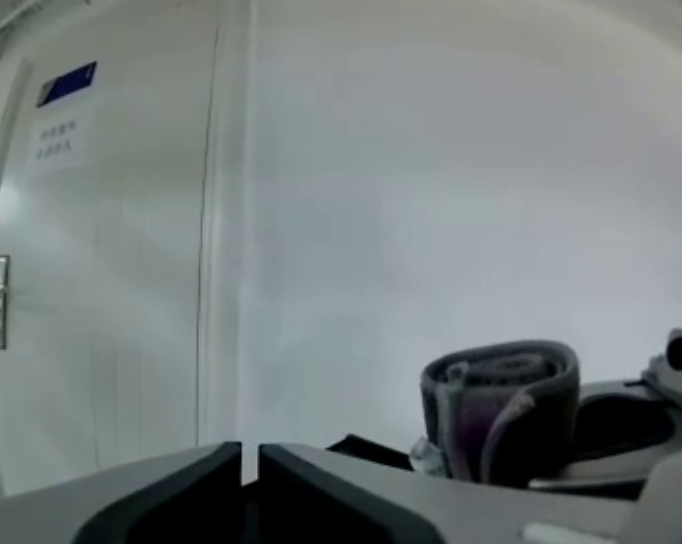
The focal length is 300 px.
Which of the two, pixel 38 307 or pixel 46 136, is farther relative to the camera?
pixel 46 136

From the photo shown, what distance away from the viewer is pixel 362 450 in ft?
1.034

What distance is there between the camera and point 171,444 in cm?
56.0

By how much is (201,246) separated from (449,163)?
0.595m

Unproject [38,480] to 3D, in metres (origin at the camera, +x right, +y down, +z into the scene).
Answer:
(-0.972, 0.714, 0.506)

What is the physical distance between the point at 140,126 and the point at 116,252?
14.80 inches

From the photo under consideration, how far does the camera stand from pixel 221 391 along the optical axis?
582 millimetres

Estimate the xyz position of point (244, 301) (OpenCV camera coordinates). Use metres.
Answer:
(-0.206, 0.063, 0.613)

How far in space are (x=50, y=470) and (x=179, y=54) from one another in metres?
1.418

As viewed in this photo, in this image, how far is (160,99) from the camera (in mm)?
685

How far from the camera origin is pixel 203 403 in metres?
0.577

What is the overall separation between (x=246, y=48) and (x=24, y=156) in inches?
35.15

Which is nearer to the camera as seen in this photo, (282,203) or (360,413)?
(360,413)

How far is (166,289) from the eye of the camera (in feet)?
2.009

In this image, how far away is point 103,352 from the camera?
1.916 ft

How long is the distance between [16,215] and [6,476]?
1039 mm

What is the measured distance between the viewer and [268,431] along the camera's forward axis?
1.887 ft

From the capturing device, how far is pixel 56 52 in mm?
723

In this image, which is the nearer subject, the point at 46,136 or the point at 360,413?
the point at 360,413

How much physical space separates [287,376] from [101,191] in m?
0.722

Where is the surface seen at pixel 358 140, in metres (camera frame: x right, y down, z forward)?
(0.049, -0.301, 0.676)
